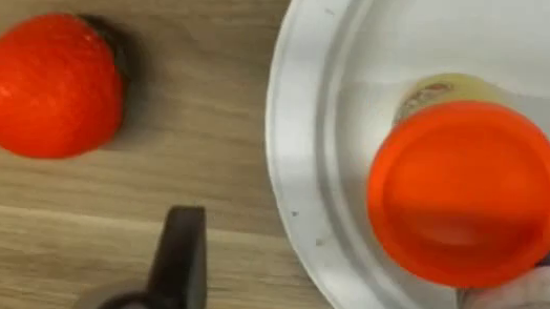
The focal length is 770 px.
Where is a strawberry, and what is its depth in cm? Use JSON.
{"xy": [48, 88], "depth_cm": 21.7}
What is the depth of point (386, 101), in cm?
24.7
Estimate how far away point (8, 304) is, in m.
0.303
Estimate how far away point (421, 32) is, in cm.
23.6
